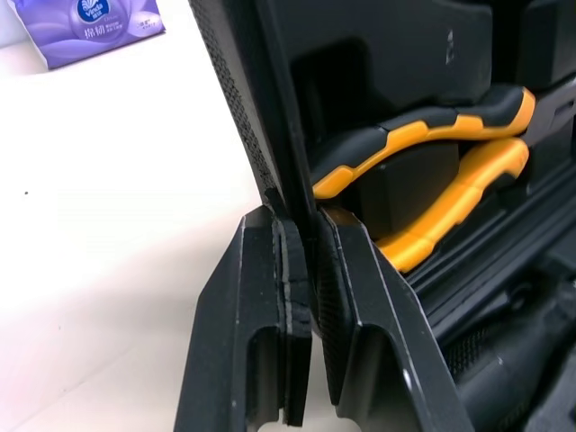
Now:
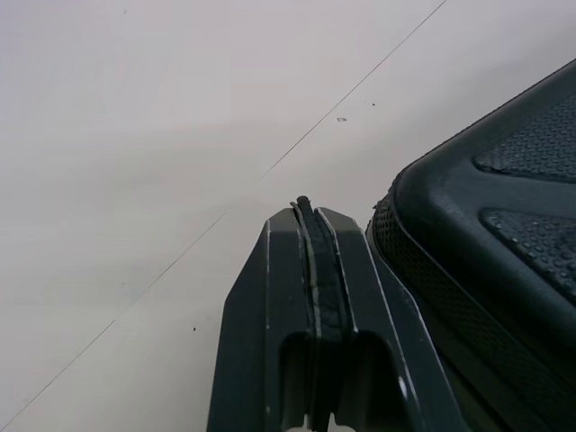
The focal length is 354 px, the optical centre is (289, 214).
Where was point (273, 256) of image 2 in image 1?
on the gripper
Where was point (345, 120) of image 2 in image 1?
hidden
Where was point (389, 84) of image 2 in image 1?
hidden
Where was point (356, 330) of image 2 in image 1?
on the gripper
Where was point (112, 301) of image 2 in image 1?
[160, 312]
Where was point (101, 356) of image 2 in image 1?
[143, 351]
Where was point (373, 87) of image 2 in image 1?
hidden
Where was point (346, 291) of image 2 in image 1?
on the gripper
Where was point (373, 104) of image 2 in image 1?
hidden
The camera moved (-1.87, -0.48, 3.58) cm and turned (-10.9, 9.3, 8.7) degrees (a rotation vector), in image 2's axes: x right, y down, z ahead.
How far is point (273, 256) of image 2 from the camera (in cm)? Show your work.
In image 1: it moves with the camera, so can't triangulate
Estimated depth ≈ 6.6 cm
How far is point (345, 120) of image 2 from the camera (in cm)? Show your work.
In image 1: hidden, so can't triangulate
Estimated depth ≈ 15.2 cm
